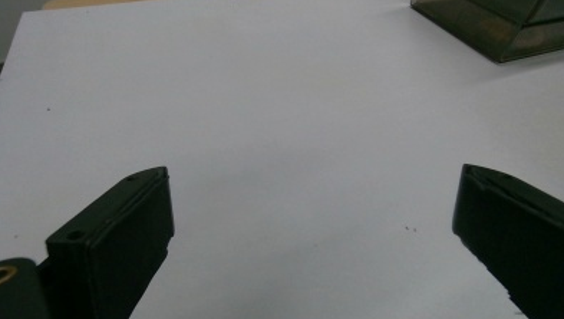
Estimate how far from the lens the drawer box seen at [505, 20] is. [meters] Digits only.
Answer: 0.263
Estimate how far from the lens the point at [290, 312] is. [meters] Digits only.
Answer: 0.137
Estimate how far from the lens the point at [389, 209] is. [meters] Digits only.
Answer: 0.174
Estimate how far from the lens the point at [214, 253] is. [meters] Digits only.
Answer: 0.154
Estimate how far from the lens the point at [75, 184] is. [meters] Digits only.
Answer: 0.178
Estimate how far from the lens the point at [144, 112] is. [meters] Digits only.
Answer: 0.222
